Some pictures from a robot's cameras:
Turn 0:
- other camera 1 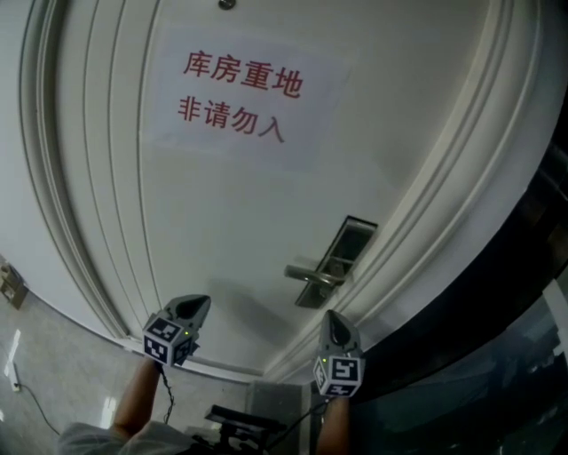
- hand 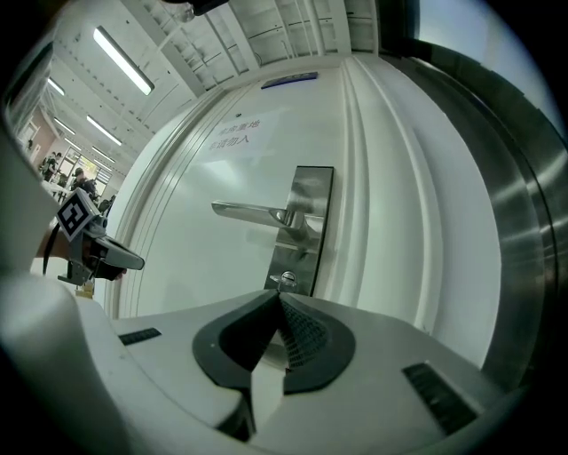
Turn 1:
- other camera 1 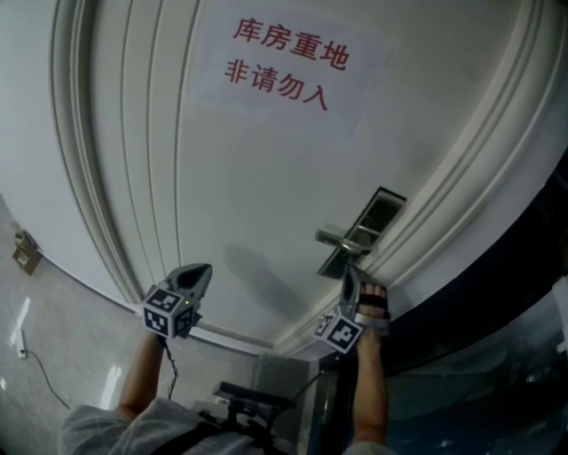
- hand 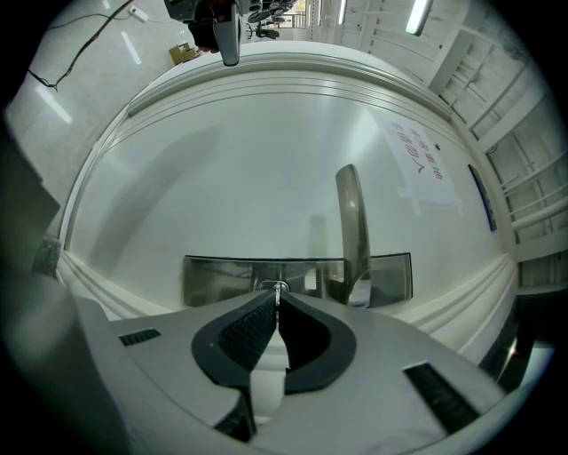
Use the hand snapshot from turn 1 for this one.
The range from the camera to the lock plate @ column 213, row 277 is 15.5 cm.
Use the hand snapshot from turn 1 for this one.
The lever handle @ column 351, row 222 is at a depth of 11.1 cm.
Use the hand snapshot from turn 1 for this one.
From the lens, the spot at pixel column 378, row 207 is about 18.5 cm away.
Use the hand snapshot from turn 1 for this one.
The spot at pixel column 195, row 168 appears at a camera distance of 20.6 cm.
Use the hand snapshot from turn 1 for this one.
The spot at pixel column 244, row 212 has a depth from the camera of 18.3 cm.
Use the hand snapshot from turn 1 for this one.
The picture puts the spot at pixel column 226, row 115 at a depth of 25.0 cm.
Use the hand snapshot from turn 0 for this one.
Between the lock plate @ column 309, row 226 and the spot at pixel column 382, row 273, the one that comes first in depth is the spot at pixel column 382, row 273.
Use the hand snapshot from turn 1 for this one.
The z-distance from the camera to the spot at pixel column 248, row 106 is 25.7 cm.
